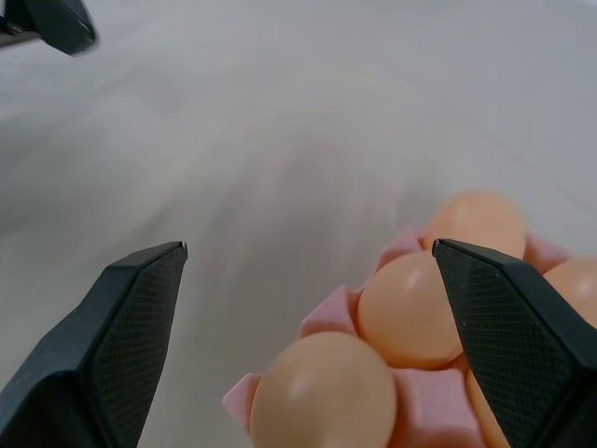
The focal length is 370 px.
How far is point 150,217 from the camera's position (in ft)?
0.628

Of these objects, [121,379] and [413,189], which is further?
[413,189]

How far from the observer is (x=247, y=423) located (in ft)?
0.341

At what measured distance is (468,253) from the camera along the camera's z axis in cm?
8.6

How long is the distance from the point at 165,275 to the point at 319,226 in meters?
0.117

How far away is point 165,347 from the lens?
0.086m

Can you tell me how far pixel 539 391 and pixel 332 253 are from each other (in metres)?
0.123

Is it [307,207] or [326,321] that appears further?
[307,207]

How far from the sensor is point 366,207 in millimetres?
203

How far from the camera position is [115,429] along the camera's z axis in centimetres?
6.2

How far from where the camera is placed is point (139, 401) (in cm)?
7.0

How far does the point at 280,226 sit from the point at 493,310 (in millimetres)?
130

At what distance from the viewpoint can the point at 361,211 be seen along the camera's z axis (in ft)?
0.660

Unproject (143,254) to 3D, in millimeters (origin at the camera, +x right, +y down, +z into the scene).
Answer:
(-35, 7, 87)

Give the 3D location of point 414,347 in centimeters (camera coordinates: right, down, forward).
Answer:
(3.5, 3.6, 10.7)

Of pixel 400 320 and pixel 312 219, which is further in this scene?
pixel 312 219
